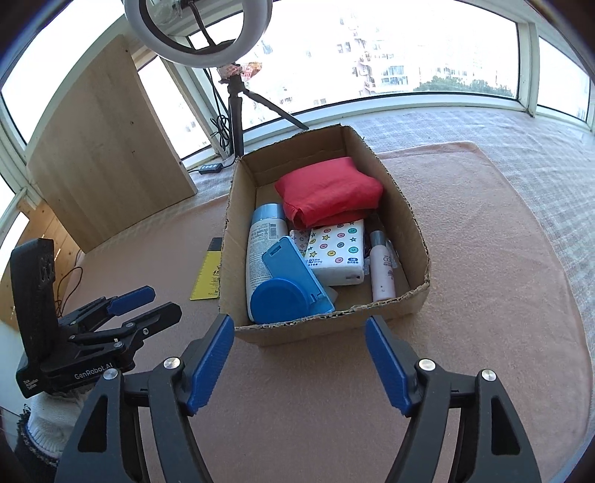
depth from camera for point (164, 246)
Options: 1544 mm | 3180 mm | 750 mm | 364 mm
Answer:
364 mm
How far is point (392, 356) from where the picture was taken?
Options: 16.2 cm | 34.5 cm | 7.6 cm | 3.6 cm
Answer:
7.6 cm
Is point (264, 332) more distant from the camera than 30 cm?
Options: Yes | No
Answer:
No
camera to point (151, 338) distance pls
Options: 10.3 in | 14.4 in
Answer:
10.3 in
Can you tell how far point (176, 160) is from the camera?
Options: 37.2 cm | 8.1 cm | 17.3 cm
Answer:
37.2 cm
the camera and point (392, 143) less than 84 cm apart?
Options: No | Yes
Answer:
Yes
